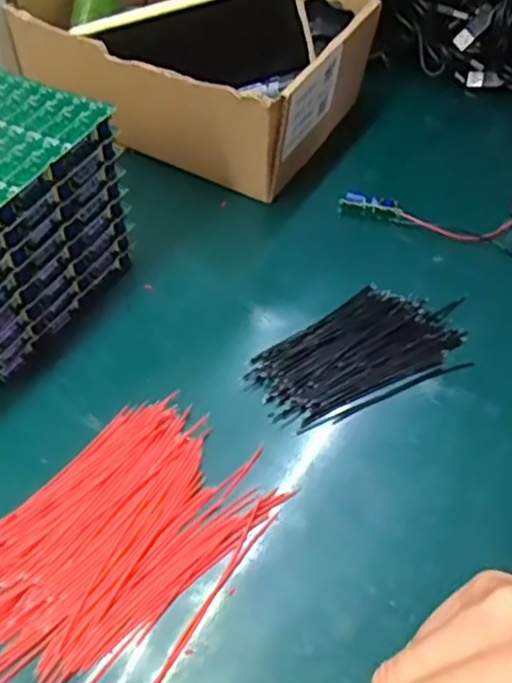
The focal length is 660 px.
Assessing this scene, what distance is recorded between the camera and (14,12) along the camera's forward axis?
1.443ft

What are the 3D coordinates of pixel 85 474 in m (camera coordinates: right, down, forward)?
(-0.081, 0.063, 0.308)

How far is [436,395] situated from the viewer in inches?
14.14

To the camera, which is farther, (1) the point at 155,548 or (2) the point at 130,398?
(2) the point at 130,398

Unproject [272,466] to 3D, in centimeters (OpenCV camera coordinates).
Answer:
(0.8, 6.2, 32.5)

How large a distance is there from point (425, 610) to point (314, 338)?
0.152 m

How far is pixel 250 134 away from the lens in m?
0.421

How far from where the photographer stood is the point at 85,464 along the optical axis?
12.27 inches

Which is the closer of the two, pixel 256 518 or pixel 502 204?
pixel 256 518

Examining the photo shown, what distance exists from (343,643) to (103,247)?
0.809ft

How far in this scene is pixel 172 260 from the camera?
425 mm

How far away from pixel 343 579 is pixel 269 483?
5.6 centimetres

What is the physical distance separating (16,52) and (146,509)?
34.6 cm

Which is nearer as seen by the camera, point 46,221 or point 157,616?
point 157,616

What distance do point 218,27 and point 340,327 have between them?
8.79 inches

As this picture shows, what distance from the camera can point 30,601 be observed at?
271mm

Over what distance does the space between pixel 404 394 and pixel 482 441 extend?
46 mm

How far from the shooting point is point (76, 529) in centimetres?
29.1

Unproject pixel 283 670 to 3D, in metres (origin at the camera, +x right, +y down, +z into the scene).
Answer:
(0.011, 0.132, 0.263)

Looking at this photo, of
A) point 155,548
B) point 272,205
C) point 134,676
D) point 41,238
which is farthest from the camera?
point 272,205

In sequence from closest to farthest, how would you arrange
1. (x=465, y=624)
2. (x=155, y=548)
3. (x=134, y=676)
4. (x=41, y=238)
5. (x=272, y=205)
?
1. (x=465, y=624)
2. (x=134, y=676)
3. (x=155, y=548)
4. (x=41, y=238)
5. (x=272, y=205)

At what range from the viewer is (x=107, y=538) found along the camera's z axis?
29.0cm

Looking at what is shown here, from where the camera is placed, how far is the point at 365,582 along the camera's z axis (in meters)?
0.289
